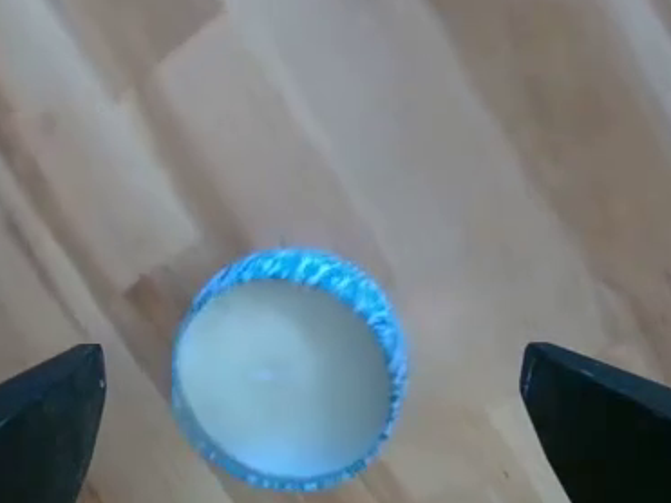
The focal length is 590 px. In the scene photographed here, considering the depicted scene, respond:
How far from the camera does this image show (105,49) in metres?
0.172

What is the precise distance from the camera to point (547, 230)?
0.168m

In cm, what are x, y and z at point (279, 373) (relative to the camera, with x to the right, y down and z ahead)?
(-1.5, 3.3, 15.6)

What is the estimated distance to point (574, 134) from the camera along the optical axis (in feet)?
0.535

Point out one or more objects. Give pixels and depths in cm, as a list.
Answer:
- white filling (288, 370): 15.5 cm

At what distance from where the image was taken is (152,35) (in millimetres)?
169

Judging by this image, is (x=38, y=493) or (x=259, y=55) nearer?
(x=38, y=493)

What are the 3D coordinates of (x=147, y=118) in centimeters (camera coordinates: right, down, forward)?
(-5.8, -4.1, 17.4)

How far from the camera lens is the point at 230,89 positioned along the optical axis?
0.170m

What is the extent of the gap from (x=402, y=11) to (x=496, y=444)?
128 mm

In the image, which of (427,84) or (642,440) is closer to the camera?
(642,440)

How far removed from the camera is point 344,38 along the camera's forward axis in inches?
6.48

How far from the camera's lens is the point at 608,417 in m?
0.088

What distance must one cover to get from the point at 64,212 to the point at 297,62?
3.50 inches

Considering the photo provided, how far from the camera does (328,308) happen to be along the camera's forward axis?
5.74 inches

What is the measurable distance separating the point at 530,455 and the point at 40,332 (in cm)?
16.3

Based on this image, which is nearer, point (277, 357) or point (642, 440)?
point (642, 440)

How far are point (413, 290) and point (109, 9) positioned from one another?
0.123 meters
